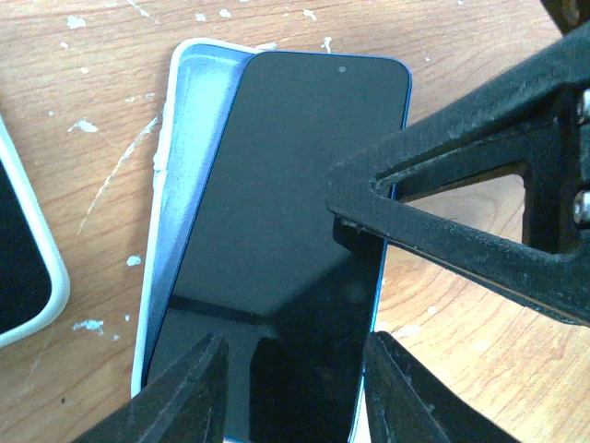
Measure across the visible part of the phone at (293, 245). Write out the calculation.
Actual size ~ 6.8 cm
Edges: (191, 227), (381, 261)
Size in pixels = sqrt((381 - 191)**2 + (261 - 227)**2) = 193 px
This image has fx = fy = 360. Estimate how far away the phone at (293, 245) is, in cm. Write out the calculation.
Depth = focal length * actual size / size in pixels = 360 * 6.8 / 193 = 12.7 cm
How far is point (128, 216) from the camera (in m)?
0.14
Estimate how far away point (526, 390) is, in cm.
17.9
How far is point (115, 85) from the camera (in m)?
0.15
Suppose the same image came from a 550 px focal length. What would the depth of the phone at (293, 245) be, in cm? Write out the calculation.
Depth = focal length * actual size / size in pixels = 550 * 6.8 / 193 = 19.4 cm
